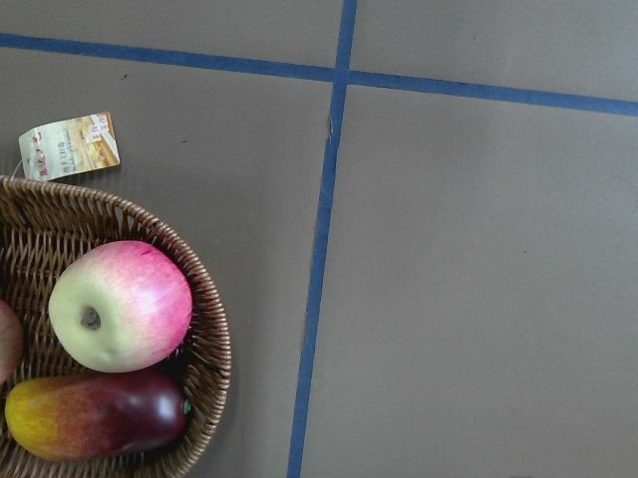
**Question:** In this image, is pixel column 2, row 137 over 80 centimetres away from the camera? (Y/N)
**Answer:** N.

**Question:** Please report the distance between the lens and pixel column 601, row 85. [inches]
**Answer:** Roughly 13.0 inches.

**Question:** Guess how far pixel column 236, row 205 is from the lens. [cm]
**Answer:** Roughly 34.2 centimetres.

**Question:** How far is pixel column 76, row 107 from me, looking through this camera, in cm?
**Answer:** Roughly 34.1 centimetres.

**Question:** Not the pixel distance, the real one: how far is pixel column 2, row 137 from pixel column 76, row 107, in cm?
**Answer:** Roughly 6.1 centimetres.

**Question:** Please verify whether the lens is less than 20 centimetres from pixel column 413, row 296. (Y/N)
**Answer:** N.

